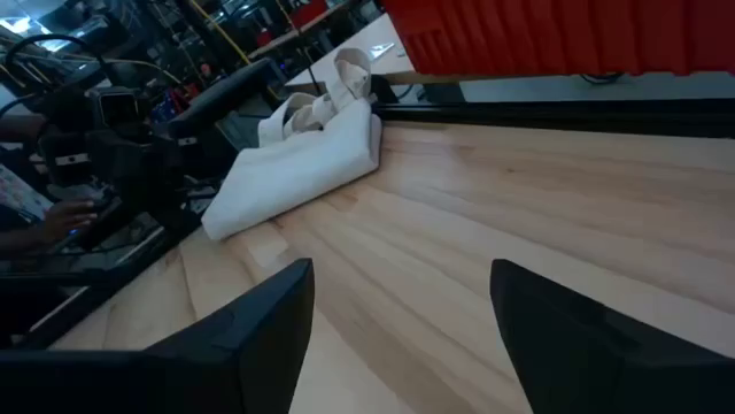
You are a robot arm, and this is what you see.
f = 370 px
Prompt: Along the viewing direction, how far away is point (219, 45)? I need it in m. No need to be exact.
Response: 1.30

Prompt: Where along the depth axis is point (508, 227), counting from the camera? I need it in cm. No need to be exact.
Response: 29

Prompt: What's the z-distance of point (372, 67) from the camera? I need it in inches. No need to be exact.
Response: 31

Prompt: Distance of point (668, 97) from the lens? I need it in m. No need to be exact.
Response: 0.29

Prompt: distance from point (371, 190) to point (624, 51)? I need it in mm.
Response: 275

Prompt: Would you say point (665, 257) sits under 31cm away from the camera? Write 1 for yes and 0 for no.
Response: 1

